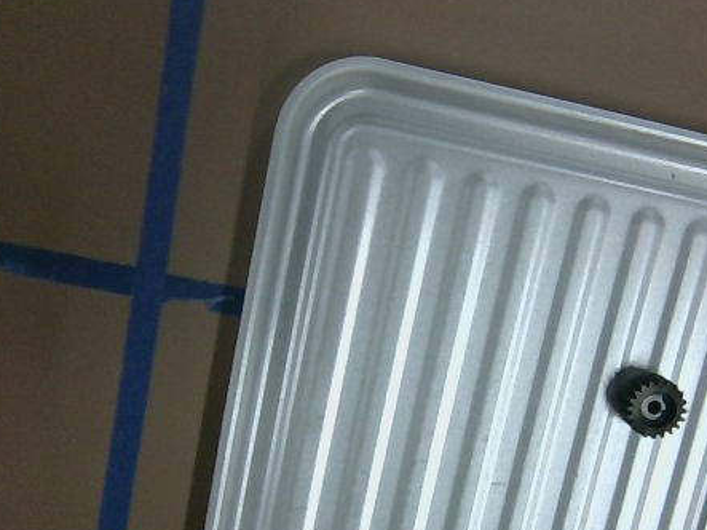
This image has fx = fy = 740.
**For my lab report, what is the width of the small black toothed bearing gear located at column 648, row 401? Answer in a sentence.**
The real-world width of the small black toothed bearing gear located at column 648, row 401 is close to 28 mm.

